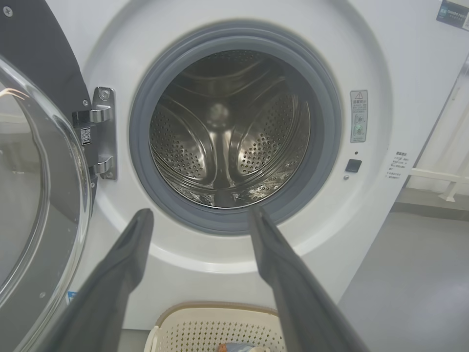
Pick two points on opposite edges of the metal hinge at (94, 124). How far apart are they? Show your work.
True span: about 10.9 cm
Edges: (93, 96), (96, 173)
Apparent span = sqrt((96 - 93)^2 + (173 - 96)^2) = 77 px
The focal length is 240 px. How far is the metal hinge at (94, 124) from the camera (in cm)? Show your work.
Distance from the camera = focal length * true span / apparent span = 240 * 10.9 / 77 = 34.0 cm
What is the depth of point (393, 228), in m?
1.182
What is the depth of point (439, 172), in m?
1.451
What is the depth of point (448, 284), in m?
0.841
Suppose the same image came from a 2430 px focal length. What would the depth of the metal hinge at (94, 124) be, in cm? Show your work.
Distance from the camera = focal length * true span / apparent span = 2430 * 10.9 / 77 = 344.0 cm
